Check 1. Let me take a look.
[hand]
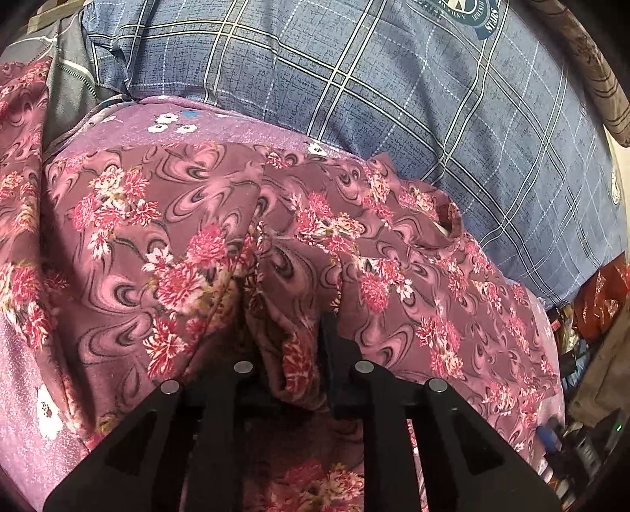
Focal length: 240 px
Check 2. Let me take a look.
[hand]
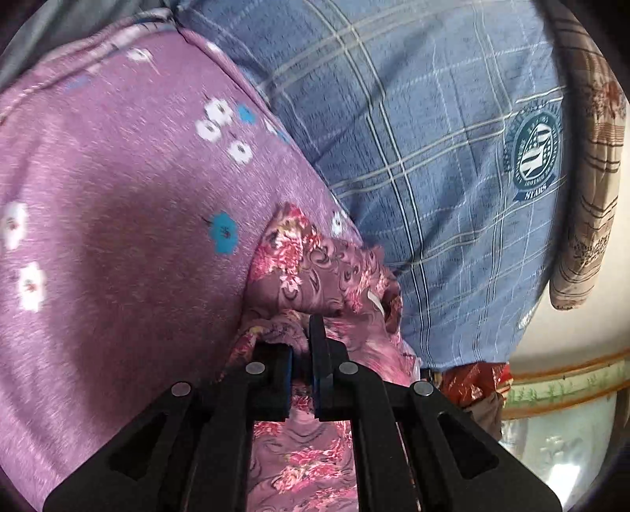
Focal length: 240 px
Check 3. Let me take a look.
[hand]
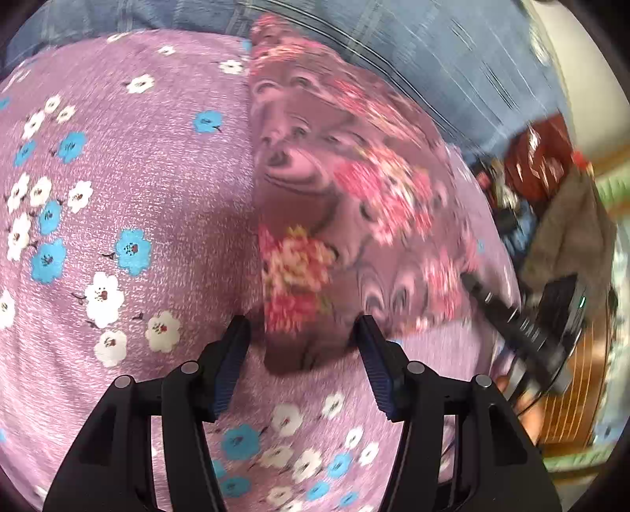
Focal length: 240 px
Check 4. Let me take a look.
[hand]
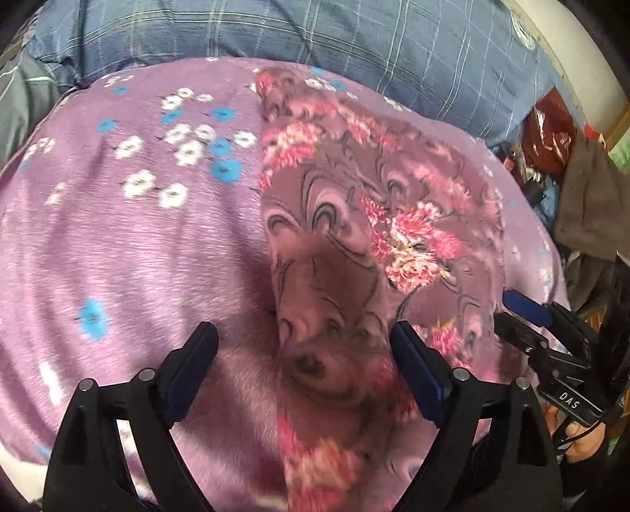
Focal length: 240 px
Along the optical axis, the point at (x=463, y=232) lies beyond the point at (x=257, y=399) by 3.6cm.
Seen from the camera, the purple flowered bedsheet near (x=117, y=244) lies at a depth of 10.5cm.
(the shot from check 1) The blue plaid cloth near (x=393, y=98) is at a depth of 20.2cm.
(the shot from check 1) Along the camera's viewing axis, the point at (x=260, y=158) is 15.7cm out.
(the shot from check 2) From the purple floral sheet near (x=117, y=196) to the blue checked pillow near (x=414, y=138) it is 23.6cm.
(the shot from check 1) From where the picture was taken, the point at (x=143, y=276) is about 9.3cm away.
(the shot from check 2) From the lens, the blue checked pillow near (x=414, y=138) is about 19.4cm away.
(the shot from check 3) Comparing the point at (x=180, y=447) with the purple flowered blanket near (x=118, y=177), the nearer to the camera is the point at (x=180, y=447).
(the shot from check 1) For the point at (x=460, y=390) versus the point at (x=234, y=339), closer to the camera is the point at (x=234, y=339).
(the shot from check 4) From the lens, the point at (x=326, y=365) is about 8.7cm away.
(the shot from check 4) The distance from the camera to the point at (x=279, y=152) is 12.4cm.
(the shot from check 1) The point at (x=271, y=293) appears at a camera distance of 10.2cm.
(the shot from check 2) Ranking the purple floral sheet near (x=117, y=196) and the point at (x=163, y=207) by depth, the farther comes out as the point at (x=163, y=207).
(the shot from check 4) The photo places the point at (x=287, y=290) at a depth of 9.8cm.
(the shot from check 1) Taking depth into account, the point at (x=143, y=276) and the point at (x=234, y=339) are 5.1cm apart.
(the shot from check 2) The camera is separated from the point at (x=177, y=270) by 11.1cm.
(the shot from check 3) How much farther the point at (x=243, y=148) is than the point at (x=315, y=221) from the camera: 3.0cm.
